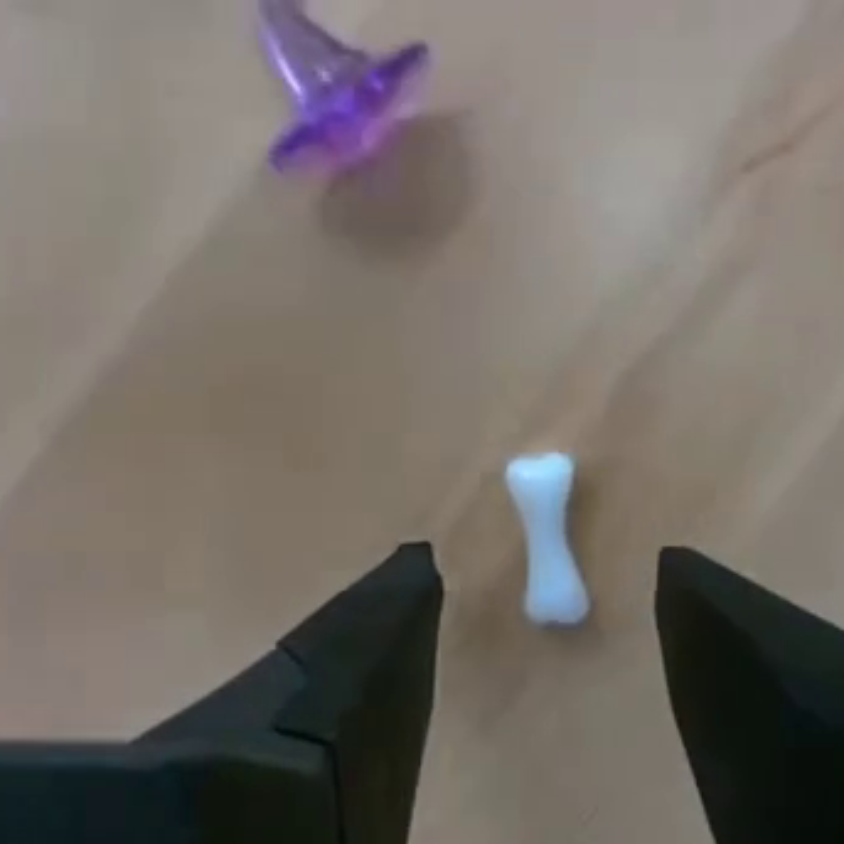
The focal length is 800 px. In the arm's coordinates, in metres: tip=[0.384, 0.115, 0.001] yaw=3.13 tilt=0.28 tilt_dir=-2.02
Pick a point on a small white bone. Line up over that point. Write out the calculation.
Small white bone: pixel (545, 540)
Going straight down, the gripper lands at: (546, 572)
Offset right in the picture ≈ 0.000 m
Offset up in the picture ≈ 0.005 m
Picture right, in the arm's axes = (cos(yaw), sin(yaw)) = (cos(3.13), sin(3.13)) = (-1.000, 0.012)
Picture up, in the arm's axes = (-sin(yaw), cos(yaw)) = (-0.012, -1.000)
Move = offset right × picture right + offset up × picture up = 0.000 × (-1.000, 0.012) + 0.005 × (-0.012, -1.000) = (0.000, -0.005) m
New position = tip + move = (0.384, 0.115) + (0.000, -0.005) = (0.384, 0.110) m
Length of the move = √(0.000² + (-0.005)²) = 0.005 m
Lined up before the move (within 0.02 m)? 0.005 < 0.02, so yes
